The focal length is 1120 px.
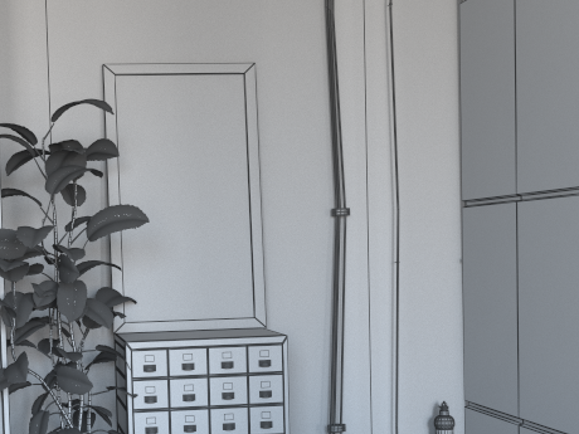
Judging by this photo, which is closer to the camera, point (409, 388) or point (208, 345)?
point (208, 345)

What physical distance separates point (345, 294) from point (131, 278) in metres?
1.21

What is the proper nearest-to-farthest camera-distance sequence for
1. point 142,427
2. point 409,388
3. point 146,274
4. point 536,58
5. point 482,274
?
point 536,58, point 482,274, point 142,427, point 146,274, point 409,388

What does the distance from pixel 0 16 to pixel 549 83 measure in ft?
10.1

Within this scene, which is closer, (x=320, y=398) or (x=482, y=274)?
(x=482, y=274)

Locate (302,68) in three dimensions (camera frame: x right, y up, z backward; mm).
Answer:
(64, 799, -6198)

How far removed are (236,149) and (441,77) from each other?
123 cm

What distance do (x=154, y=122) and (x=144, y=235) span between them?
0.60m

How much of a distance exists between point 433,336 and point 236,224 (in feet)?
4.28

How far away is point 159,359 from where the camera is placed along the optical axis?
5.29 m

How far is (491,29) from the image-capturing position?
441 cm

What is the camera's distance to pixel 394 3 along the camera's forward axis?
20.8ft

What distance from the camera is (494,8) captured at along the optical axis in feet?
14.4

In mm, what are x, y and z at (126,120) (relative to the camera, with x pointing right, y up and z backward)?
(-861, 512, -5912)

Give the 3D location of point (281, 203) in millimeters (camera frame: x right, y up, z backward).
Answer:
(-48, 73, -6147)

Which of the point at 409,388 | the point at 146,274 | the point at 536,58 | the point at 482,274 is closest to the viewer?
the point at 536,58

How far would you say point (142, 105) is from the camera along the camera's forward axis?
5940 mm

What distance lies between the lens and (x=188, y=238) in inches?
233

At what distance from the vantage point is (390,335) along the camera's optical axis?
6273 mm

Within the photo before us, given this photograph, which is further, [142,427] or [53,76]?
[53,76]

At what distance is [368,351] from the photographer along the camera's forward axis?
6.24 meters

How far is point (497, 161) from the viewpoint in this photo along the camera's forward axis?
4357 mm

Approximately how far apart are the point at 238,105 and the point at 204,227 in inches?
26.9
